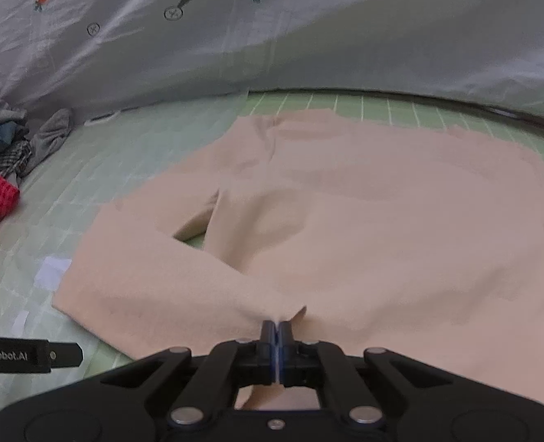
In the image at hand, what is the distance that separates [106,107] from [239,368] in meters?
0.619

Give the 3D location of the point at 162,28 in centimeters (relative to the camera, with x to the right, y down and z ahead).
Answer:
(-17.3, -31.1, 39.0)

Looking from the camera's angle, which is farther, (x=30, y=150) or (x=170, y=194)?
(x=30, y=150)

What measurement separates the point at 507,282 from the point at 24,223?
576mm

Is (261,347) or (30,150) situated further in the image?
(30,150)

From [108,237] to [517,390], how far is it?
13.50 inches

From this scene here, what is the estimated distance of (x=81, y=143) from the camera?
0.474 metres

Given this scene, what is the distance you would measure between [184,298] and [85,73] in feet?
1.747

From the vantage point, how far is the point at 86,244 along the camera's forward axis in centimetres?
23.6

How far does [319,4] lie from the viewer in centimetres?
32.9

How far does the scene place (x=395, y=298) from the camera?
0.195 m

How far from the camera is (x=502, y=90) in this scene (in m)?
0.317

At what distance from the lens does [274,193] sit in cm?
27.2

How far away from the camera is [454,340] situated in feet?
0.544

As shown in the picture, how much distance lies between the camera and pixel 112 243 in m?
0.234

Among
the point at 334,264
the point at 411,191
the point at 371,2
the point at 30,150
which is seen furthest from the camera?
the point at 30,150

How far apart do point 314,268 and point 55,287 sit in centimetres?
25.4

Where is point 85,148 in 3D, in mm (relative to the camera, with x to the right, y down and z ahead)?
(-331, -137, 456)

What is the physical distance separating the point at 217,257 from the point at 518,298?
0.242 m

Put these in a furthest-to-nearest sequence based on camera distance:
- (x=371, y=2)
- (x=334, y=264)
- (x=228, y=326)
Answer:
(x=371, y=2)
(x=334, y=264)
(x=228, y=326)

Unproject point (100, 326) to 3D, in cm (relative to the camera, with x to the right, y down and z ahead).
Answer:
(-13.2, 7.7, 19.5)

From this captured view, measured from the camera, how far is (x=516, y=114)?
1.146 feet
